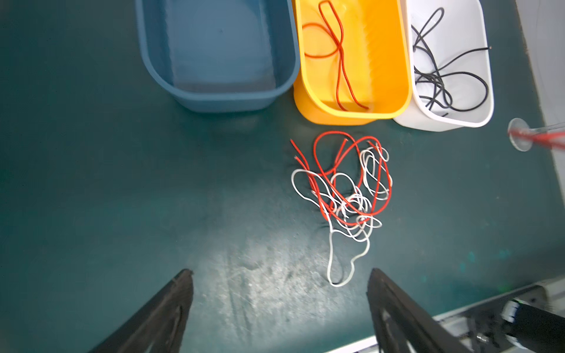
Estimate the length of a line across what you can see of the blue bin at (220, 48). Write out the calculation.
Real span: about 16.0 cm
Opposite edges: (141, 56), (299, 56)
Span in pixels = 299 - 141 = 158 px
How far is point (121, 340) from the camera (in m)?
0.06
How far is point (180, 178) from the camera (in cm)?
24.1
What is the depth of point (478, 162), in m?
0.38
